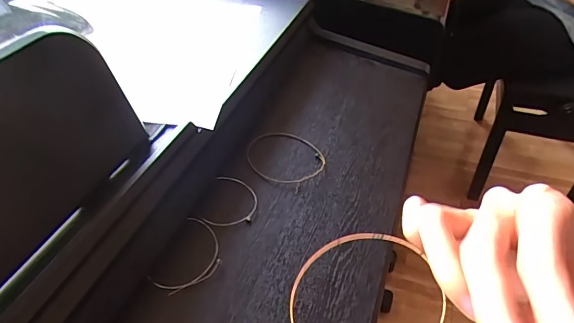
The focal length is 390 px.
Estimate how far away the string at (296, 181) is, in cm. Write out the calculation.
Edges: (248, 144), (320, 173)
Physical size ≈ 8.9 cm
Apparent size = √((320 - 248)² + (173 - 144)²) = 78 px
Depth = focal length × physical size / apparent size = 390 × 8.9 / 78 = 44.5 cm
